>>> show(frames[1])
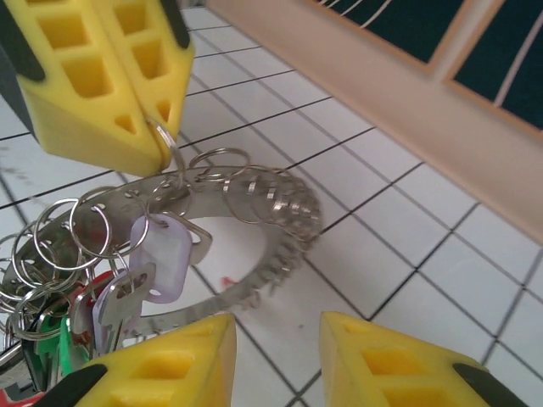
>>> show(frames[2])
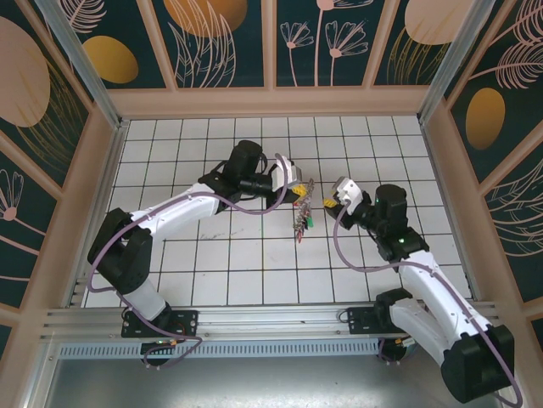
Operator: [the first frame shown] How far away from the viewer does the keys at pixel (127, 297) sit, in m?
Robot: 0.121
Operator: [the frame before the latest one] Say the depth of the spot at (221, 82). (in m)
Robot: 0.556
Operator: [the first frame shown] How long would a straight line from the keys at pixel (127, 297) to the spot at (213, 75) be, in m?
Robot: 0.517
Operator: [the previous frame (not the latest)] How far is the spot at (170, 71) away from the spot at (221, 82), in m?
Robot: 0.485
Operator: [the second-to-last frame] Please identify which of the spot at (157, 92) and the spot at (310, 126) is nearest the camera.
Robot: spot at (157, 92)
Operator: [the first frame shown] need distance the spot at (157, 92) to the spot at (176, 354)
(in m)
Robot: 0.074
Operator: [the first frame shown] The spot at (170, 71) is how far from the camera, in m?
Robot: 0.104
